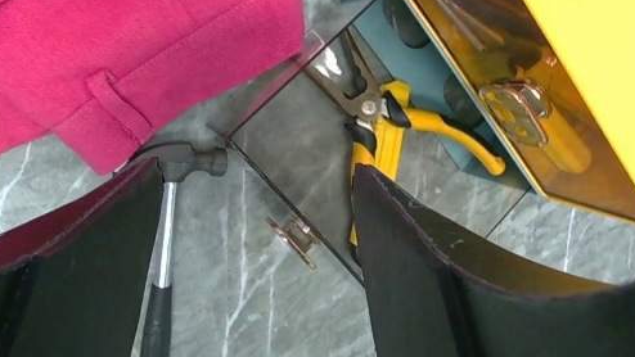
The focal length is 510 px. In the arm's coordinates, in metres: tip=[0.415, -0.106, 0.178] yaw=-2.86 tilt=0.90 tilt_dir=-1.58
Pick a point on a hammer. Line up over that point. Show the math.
Hammer: pixel (178, 158)
Spot straight below the gripper: (178, 135)
Offset right in the image ≈ -0.002 m
Offset up in the image ≈ -0.013 m
Image right, in the arm's axes = (cos(yaw), sin(yaw)) = (cos(-2.86), sin(-2.86)) = (-0.961, -0.278)
Image up, in the arm's axes = (-sin(yaw), cos(yaw)) = (0.278, -0.961)
Move = offset right · image right + offset up · image up = -0.002 · (-0.961, -0.278) + (-0.013) · (0.278, -0.961) = (-0.002, 0.013) m
New position = tip + move = (0.415, -0.106) + (-0.002, 0.013) = (0.413, -0.093) m
Length of the move = √((-0.002)² + 0.013²) = 0.013 m
Lined up already (within 0.02 m)? 0.013 < 0.02, so yes
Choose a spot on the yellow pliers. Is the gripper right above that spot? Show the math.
Yellow pliers: pixel (379, 111)
Spot straight below the gripper: (178, 135)
Offset right in the image ≈ 0.122 m
Offset up in the image ≈ 0.016 m
Image right, in the arm's axes = (cos(yaw), sin(yaw)) = (cos(-2.86), sin(-2.86)) = (-0.961, -0.278)
Image up, in the arm's axes = (-sin(yaw), cos(yaw)) = (0.278, -0.961)
Move = offset right · image right + offset up · image up = 0.122 · (-0.961, -0.278) + 0.016 · (0.278, -0.961) = (-0.113, -0.049) m
New position = tip + move = (0.415, -0.106) + (-0.113, -0.049) = (0.302, -0.155) m
Length of the move = √((-0.113)² + (-0.049)²) = 0.123 m
Lined up (within 0.02 m)? 0.123 ≥ 0.02, so no
